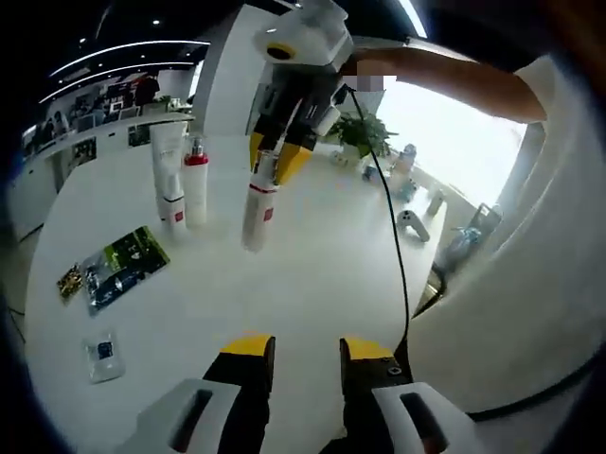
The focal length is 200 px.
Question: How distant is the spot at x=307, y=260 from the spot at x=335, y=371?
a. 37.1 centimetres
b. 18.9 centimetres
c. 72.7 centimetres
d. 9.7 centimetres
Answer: b

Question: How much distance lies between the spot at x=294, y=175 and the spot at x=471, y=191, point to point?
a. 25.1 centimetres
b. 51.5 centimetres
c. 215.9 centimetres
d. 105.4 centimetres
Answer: c

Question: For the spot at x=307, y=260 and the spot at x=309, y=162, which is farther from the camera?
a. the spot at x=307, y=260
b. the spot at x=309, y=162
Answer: b

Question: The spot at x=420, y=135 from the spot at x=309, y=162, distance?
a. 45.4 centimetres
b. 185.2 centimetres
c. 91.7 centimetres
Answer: b

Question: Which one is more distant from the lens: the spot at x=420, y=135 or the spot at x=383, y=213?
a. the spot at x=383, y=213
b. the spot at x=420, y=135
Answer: b

